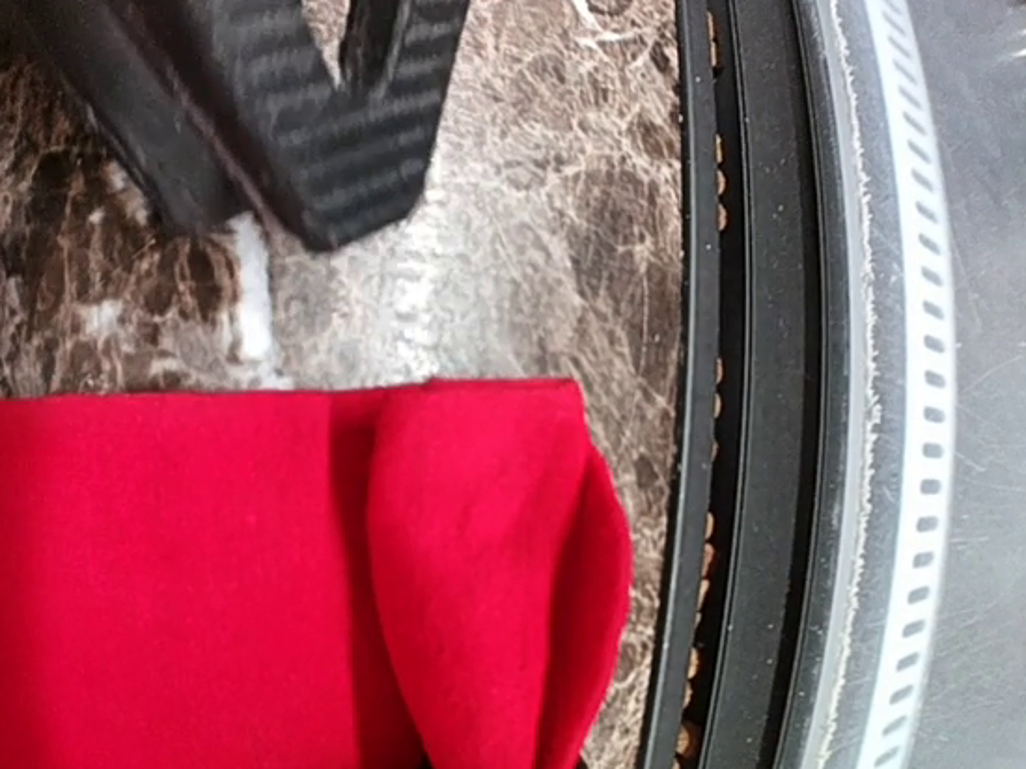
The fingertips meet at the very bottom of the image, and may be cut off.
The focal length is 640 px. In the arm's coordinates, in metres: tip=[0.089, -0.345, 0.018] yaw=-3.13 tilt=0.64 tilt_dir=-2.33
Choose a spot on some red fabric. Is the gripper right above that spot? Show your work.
Red fabric: at (200, 616)
Where the gripper would land: (476, 735)
Gap right in the picture ≈ -0.042 m
Gap up in the picture ≈ 0.026 m
Picture right, in the arm's axes = (cos(yaw), sin(yaw)) = (cos(-3.13), sin(-3.13)) = (-1.000, -0.012)
Picture up, in the arm's axes = (-sin(yaw), cos(yaw)) = (0.012, -1.000)
Move = gap right × picture right + gap up × picture up = -0.042 × (-1.000, -0.012) + 0.026 × (0.012, -1.000) = (0.042, -0.025) m
Target = tip + move = (0.089, -0.345) + (0.042, -0.025) = (0.131, -0.370) m
Distance to move = √(0.042² + (-0.025)²) = 0.049 m
Lined up (within 0.02 m)? 0.049 ≥ 0.02, so no
